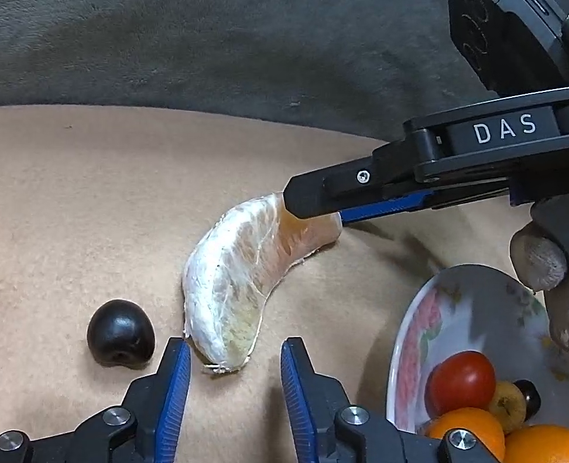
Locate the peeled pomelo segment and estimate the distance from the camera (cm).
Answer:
(243, 288), 13.3 cm

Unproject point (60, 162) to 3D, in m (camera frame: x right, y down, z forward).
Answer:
(-0.110, -0.037, 0.152)

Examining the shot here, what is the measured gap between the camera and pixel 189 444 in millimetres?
102

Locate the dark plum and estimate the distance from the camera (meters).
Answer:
(120, 332), 0.102 meters

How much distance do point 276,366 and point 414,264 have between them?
4.61 inches

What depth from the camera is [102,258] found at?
0.432 ft

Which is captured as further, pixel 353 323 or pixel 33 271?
pixel 353 323

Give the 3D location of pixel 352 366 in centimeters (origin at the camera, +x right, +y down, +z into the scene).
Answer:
(3.1, 5.8, 14.8)

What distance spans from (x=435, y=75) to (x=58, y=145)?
0.266 metres

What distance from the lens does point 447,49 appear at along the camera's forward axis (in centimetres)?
23.1

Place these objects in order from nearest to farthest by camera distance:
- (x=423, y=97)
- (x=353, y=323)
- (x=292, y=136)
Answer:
(x=353, y=323) < (x=292, y=136) < (x=423, y=97)

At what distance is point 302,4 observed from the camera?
0.183 metres

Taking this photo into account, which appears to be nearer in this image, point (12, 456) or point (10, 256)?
point (12, 456)

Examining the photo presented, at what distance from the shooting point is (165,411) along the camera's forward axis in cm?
7.7

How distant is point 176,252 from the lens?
0.148 meters

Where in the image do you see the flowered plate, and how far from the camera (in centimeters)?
(413, 335), 13.8 centimeters

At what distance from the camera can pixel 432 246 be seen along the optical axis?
228 mm

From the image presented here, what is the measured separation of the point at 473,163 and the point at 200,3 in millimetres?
160

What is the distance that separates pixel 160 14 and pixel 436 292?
199 millimetres

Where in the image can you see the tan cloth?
(56, 194)

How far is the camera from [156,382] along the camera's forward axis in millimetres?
87
